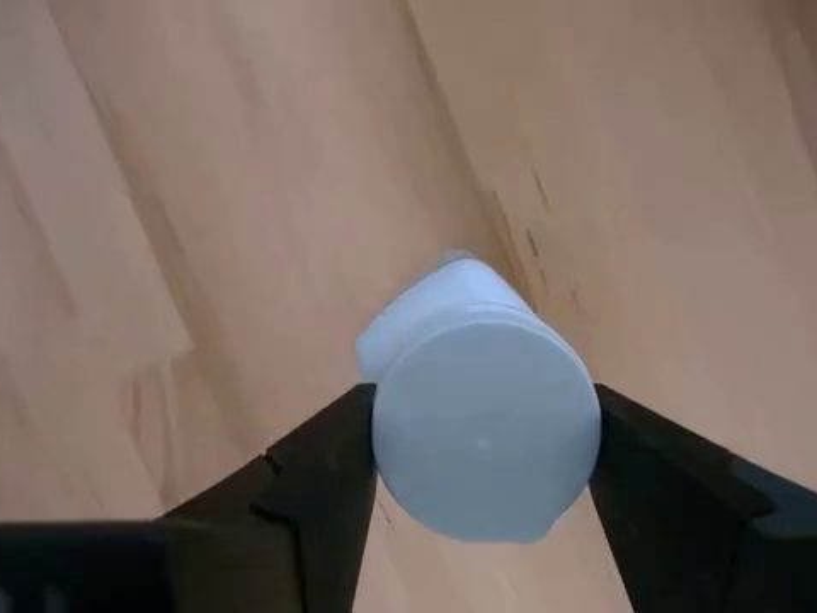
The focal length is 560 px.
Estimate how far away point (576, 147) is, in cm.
20.6
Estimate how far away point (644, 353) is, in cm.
21.0
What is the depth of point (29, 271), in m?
0.246
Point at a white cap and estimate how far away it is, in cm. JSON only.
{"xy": [484, 406], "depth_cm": 9.3}
